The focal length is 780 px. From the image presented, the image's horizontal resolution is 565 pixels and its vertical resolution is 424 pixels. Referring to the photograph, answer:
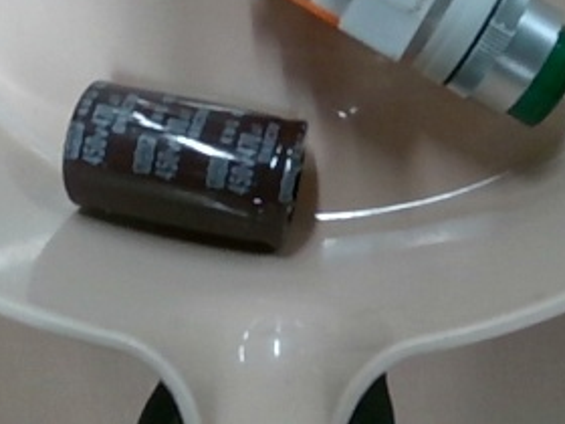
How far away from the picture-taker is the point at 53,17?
20.7cm

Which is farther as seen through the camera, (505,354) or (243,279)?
(505,354)

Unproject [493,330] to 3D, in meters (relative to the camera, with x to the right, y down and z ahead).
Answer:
(0.039, 0.021, 0.144)

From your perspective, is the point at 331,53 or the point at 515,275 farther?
the point at 331,53

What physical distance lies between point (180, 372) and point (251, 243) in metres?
0.056

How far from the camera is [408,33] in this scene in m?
0.180

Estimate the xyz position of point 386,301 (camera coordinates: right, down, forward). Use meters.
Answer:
(0.022, 0.018, 0.163)

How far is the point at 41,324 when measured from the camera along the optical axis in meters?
0.150

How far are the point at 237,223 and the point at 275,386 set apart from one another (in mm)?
51

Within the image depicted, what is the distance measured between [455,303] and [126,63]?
0.109 metres

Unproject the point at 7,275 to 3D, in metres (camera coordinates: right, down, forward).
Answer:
(-0.054, 0.012, 0.159)

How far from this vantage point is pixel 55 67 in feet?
0.683

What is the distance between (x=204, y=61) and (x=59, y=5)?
0.136 ft

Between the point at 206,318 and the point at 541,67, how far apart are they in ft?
0.308

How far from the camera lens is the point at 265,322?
157 millimetres

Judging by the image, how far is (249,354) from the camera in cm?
14.9

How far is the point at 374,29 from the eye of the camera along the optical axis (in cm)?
18.2

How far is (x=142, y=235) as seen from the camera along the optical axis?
0.193m

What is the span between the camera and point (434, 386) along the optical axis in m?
0.342

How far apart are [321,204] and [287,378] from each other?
0.068 m

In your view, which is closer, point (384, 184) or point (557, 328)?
point (384, 184)

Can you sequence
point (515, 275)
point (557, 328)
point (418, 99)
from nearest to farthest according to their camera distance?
point (515, 275) < point (418, 99) < point (557, 328)

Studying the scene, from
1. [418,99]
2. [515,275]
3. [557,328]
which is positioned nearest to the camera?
[515,275]
